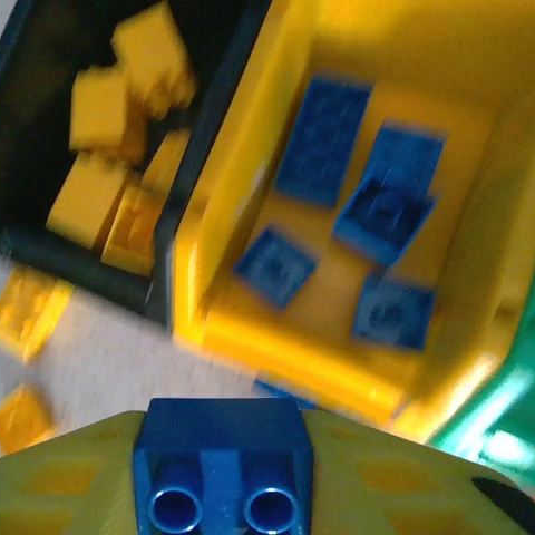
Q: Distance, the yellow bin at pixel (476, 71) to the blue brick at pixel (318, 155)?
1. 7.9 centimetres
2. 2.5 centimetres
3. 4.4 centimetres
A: 1
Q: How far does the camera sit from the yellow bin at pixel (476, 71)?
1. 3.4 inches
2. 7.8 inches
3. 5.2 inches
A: 2
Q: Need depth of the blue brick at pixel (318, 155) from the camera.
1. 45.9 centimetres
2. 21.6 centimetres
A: 2
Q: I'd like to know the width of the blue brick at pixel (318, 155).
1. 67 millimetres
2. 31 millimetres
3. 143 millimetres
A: 2
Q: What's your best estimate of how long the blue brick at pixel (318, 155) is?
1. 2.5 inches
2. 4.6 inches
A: 1
